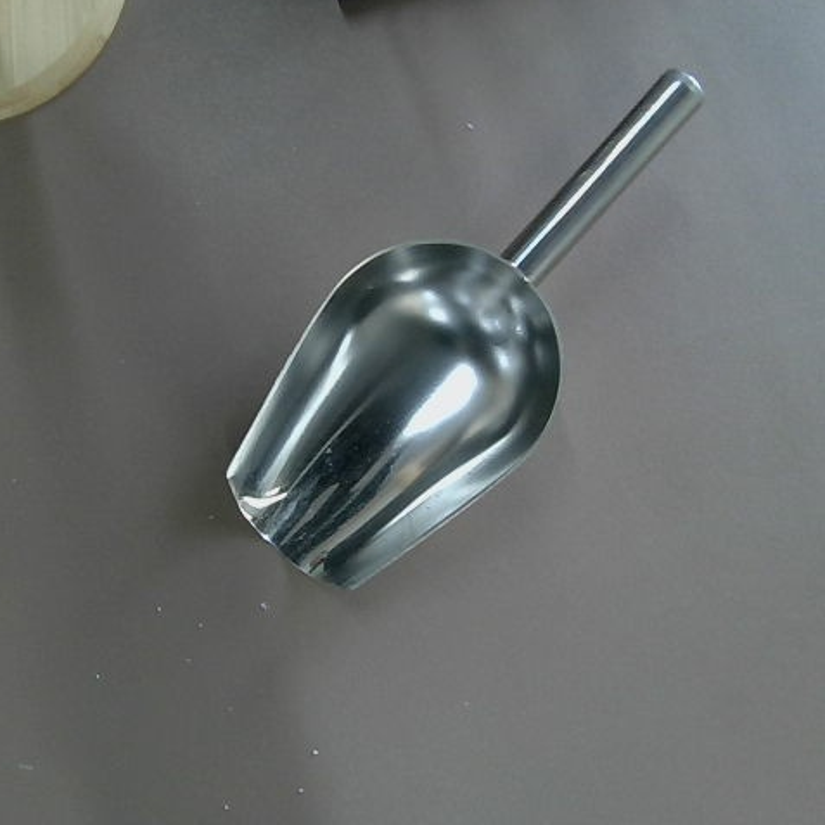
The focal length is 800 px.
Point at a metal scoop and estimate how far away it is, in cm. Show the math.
Position in the image: (415, 391)
Opposite edges: (389, 249), (560, 366)
Size in the image = √((560 − 389)² + (366 − 249)²) = 207 px
Physical size ≈ 7.7 cm
Depth = focal length × physical size ÷ size in the image = 800 × 7.7 ÷ 207 = 29.8 cm
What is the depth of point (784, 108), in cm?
34.7
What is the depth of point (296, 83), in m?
0.35
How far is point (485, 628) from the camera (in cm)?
32.9
